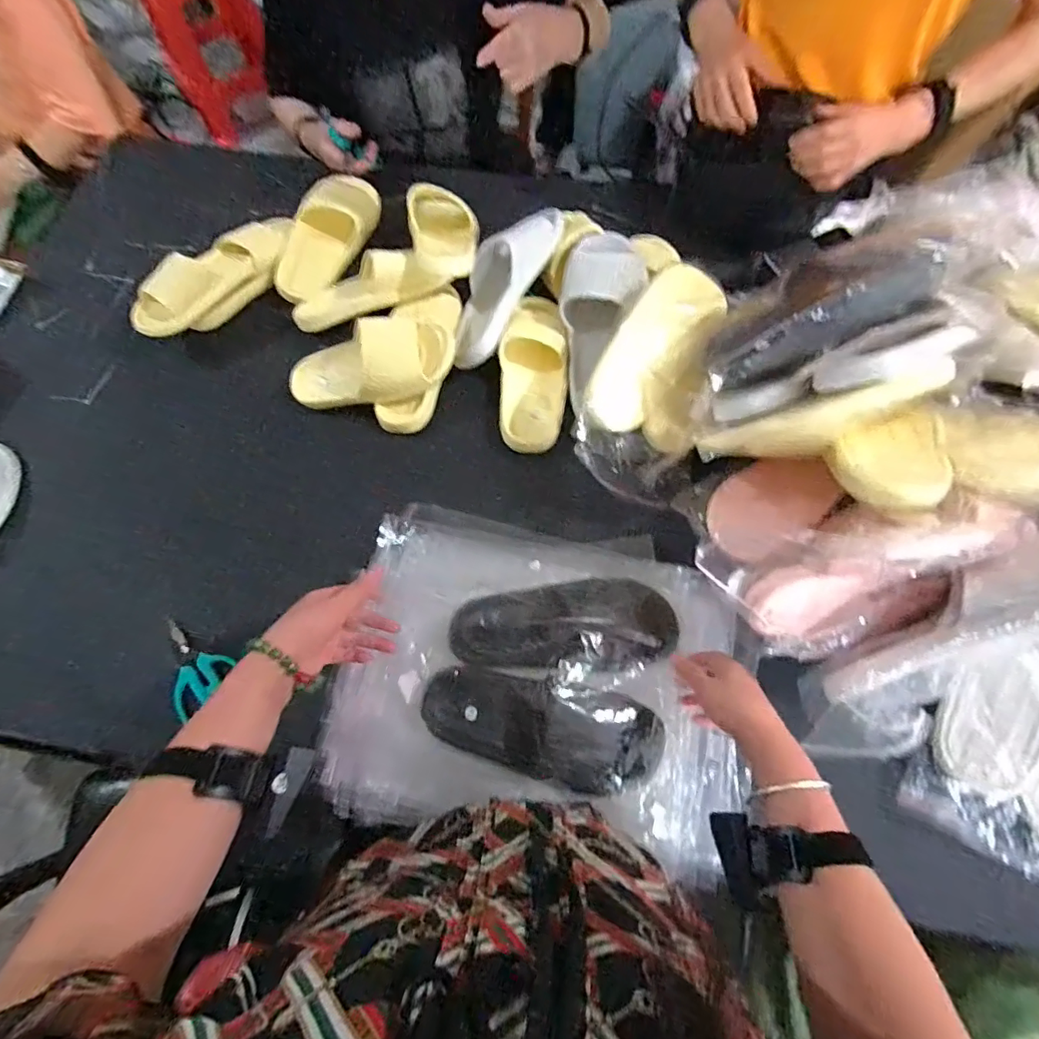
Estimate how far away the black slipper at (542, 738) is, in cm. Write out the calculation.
Edge pixels: (419, 709), (663, 754)
Actual span across the view ≈ 26.6 cm
Span in the image = √((663 - 419)² + (754 - 709)²) = 248 px
Focal length ≈ 520 px
Distance = focal length · actual span / span in the image = 520 · 26.6 / 248 = 55.8 cm
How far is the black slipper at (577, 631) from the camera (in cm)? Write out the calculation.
Edge pixels: (449, 625), (679, 625)
Actual span across the view ≈ 25.8 cm
Span in the image = 679 - 449 = 230 px
Distance = focal length · actual span / span in the image = 520 · 25.8 / 230 = 58.3 cm
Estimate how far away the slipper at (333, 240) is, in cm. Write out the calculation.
Edge pixels: (361, 178), (282, 298)
Actual span across the view ≈ 22.6 cm
Span in the image = √((361 - 282)² + (298 - 178)²) = 144 px
Distance = focal length · actual span / span in the image = 520 · 22.6 / 144 = 81.6 cm
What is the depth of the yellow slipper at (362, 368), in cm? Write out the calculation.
Edge pixels: (289, 375), (453, 357)
Actual span across the view ≈ 22.6 cm
Span in the image = √((453 - 289)² + (375 - 357)²) = 165 px
Distance = focal length · actual span / span in the image = 520 · 22.6 / 165 = 71.2 cm
